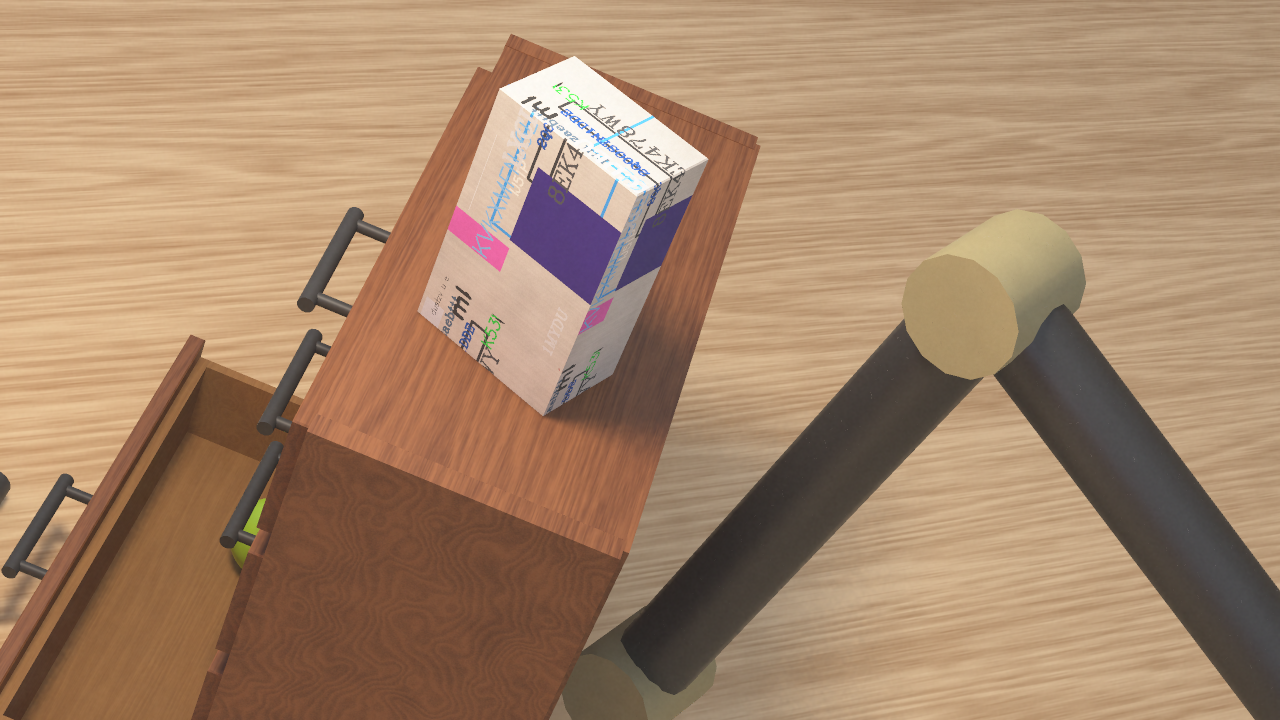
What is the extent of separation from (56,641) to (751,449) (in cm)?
68.5

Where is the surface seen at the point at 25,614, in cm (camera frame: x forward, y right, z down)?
(158.5, -39.6, 16.4)

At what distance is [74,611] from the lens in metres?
1.670

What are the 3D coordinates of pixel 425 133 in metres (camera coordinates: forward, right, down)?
(2.292, -0.200, -0.211)

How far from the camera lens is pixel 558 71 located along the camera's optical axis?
133.5 centimetres

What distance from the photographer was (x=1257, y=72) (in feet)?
9.646

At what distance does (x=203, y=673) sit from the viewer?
170.9cm

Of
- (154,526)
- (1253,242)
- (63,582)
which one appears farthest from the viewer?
(1253,242)

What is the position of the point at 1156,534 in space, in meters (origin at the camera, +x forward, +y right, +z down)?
(1.366, 0.287, 0.097)

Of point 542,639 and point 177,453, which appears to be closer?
point 542,639

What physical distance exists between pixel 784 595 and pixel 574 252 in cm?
73.7

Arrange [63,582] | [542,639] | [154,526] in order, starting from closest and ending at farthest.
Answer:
[542,639] → [63,582] → [154,526]

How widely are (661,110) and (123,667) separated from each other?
0.530 meters

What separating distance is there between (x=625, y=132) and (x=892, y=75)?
138.0cm

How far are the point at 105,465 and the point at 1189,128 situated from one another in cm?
142.7

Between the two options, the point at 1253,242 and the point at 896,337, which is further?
the point at 1253,242

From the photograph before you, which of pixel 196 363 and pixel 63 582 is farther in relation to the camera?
pixel 196 363

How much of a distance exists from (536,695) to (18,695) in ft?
1.276

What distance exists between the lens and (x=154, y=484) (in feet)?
5.950

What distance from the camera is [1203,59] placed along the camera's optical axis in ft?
9.575

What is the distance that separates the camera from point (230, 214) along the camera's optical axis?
2.112 m

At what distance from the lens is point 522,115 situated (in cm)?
130.3

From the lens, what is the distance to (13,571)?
5.449 ft
